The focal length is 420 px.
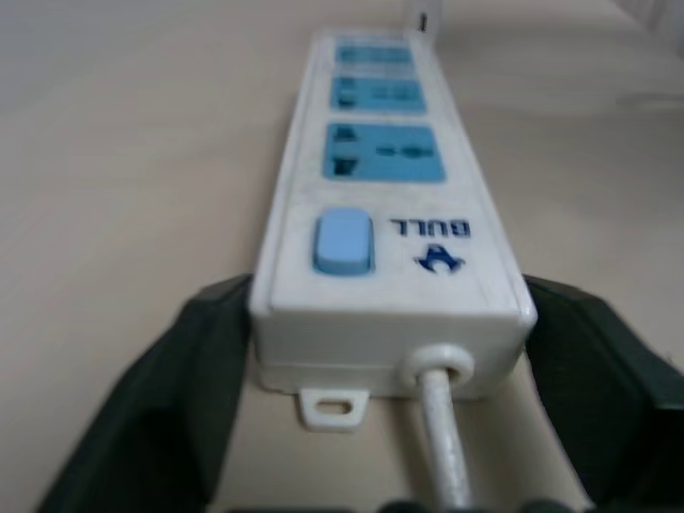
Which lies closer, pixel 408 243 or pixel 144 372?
pixel 144 372

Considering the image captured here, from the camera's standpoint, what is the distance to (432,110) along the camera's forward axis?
0.144 meters

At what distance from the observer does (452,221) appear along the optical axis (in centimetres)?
10.1

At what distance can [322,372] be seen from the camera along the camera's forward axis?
0.311 ft

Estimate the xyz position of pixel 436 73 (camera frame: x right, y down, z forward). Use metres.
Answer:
(0.038, -0.075, 0.168)

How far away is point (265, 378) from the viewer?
0.099 meters

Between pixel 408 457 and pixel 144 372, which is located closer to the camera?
pixel 144 372

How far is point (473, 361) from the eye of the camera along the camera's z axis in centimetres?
8.9

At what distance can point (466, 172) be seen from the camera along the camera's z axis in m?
0.117

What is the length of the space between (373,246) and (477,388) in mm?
41

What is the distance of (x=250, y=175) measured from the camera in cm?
16.8

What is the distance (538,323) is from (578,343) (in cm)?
1.4

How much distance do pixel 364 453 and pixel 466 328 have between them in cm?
3.7

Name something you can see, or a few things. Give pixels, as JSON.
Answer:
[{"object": "thin white cord", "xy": [438, 428]}]

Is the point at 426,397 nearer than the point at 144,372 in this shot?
No

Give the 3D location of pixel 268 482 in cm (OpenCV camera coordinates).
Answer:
(-1.6, 4.8, 8.9)

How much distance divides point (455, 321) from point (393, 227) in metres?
0.028

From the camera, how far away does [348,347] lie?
8.9cm
